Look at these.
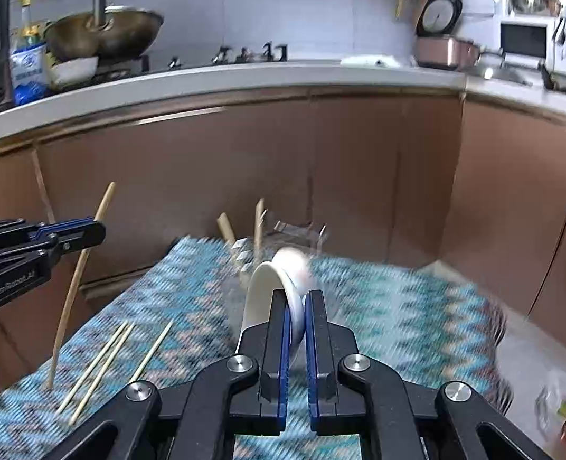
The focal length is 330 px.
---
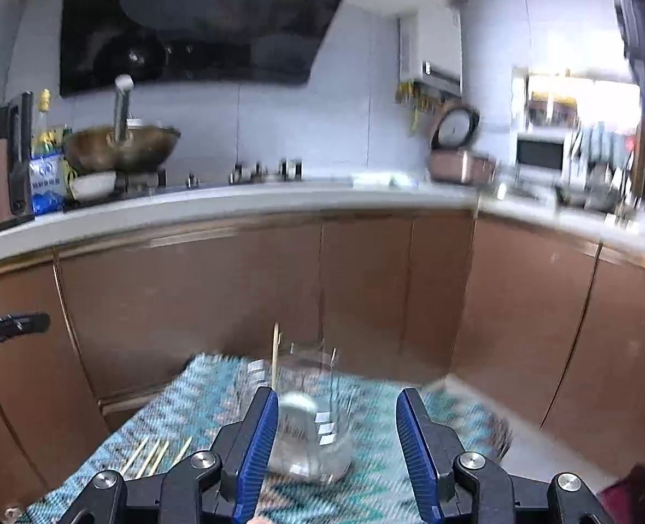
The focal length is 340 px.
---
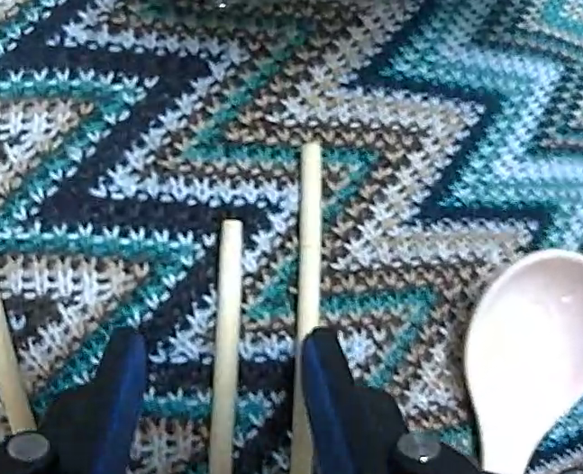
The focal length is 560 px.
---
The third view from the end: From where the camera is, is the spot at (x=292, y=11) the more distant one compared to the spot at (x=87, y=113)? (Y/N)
Y.
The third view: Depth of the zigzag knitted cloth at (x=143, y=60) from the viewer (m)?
0.134
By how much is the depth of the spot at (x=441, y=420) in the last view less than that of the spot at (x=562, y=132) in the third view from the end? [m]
0.473
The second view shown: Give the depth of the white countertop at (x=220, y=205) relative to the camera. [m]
0.623
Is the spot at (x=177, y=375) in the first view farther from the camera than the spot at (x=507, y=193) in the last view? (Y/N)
Y.
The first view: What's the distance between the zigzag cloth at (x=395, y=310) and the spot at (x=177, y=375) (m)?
0.322
